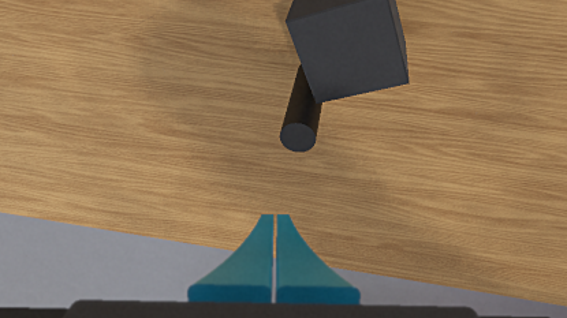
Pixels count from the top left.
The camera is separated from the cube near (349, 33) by 9 inches.
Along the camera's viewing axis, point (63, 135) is 15 inches out.
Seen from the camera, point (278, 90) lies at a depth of 12 inches.
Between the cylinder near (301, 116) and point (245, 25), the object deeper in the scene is point (245, 25).
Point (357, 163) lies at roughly 13 inches from the camera.
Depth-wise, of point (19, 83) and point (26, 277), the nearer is point (19, 83).
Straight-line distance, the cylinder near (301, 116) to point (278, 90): 3 inches.
